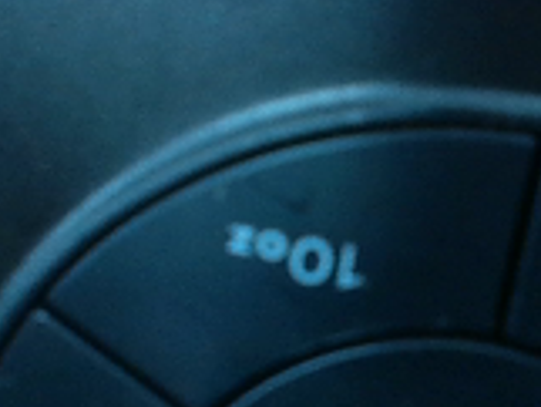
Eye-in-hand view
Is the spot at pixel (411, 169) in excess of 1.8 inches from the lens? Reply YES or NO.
YES

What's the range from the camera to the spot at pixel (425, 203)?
2.4 inches

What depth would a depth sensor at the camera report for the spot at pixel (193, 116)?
2.4 inches

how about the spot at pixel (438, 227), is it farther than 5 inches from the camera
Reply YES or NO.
NO

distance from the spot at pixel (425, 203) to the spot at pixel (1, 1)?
1.1 inches

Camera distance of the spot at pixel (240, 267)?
2.5 inches

